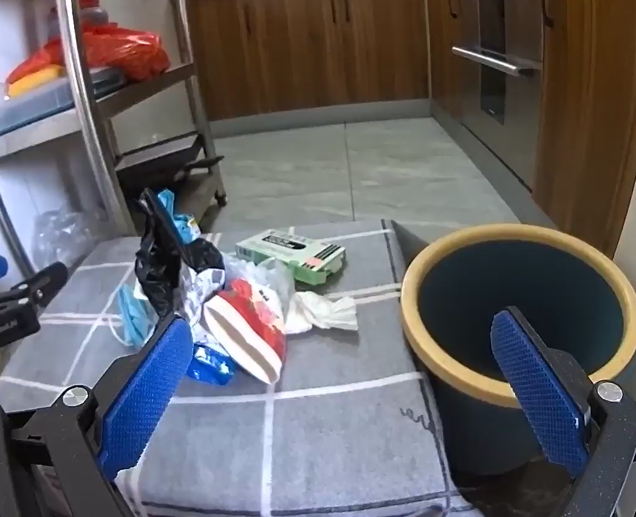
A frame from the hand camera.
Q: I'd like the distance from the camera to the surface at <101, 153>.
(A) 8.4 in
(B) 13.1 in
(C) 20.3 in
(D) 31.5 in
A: C
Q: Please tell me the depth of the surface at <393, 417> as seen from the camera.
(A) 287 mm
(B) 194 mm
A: A
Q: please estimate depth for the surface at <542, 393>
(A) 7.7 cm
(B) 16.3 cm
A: A
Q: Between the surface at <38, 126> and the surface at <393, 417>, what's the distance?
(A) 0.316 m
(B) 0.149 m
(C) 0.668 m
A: C
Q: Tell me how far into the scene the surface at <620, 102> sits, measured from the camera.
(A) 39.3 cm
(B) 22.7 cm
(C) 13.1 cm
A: A
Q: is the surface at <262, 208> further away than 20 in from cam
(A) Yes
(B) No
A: A
